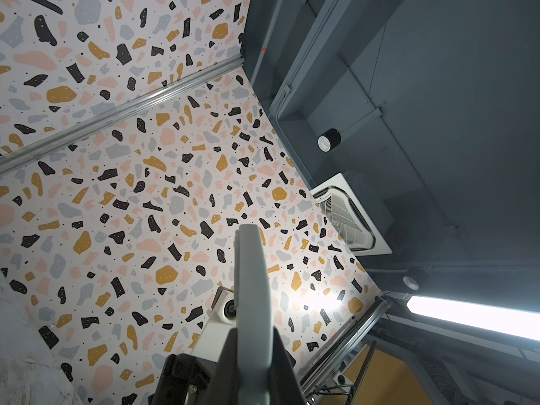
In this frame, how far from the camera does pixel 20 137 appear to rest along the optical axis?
1.851ft

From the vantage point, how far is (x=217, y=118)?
2.851ft

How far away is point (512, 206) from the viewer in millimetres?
2140

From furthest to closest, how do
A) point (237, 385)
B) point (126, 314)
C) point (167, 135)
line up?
point (167, 135) → point (126, 314) → point (237, 385)

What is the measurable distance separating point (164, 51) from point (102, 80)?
7.53 inches

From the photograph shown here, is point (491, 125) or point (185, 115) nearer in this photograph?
point (185, 115)

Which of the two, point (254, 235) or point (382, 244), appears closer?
point (254, 235)

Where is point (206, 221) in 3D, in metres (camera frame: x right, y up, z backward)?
(-0.227, -0.066, -0.784)

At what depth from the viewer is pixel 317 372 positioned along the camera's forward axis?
0.747 metres

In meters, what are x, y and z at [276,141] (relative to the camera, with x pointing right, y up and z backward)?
(0.022, 0.236, -0.966)

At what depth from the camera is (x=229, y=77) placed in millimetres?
905

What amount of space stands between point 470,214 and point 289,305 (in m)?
2.495

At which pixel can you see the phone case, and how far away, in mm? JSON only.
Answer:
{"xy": [251, 280], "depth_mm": 78}

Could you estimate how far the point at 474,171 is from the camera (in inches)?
88.70

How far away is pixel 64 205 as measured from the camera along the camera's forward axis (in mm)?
625

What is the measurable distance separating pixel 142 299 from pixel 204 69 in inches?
30.48

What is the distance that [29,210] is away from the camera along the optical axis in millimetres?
590

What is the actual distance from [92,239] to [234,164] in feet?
1.703
